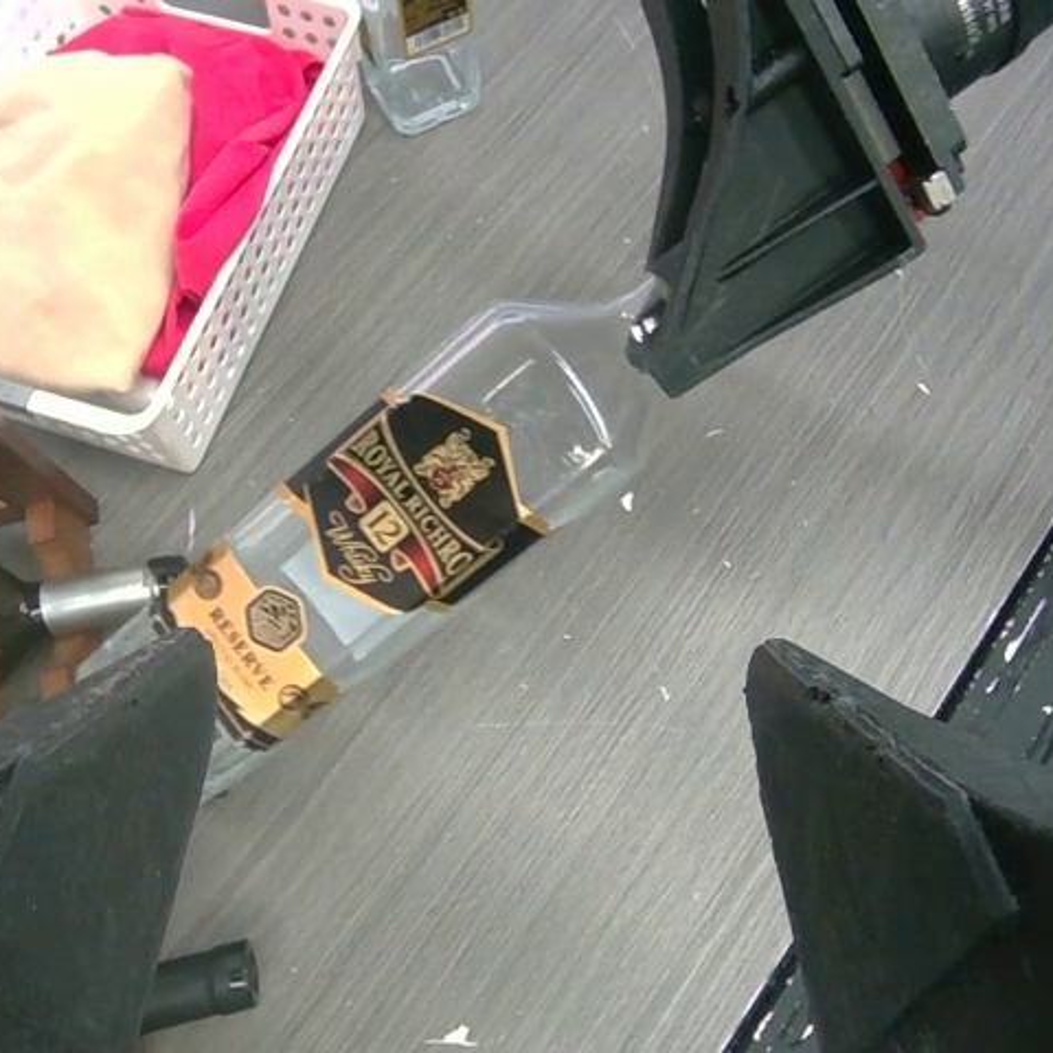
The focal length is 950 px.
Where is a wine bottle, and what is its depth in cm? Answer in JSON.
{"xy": [496, 444], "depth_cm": 28.1}
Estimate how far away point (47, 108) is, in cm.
48.2
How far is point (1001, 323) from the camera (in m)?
0.552
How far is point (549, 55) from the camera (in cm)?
63.0
